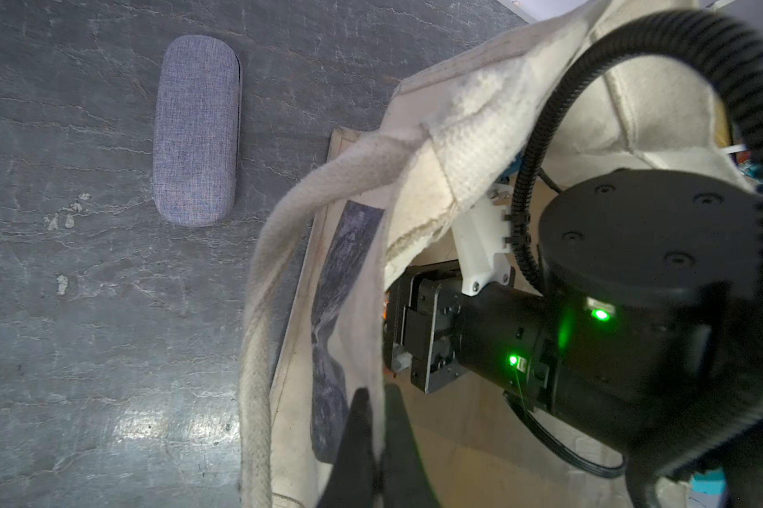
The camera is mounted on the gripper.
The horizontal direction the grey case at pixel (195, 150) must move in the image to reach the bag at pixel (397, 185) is right.
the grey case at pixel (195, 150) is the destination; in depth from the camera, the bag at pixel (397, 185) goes farther
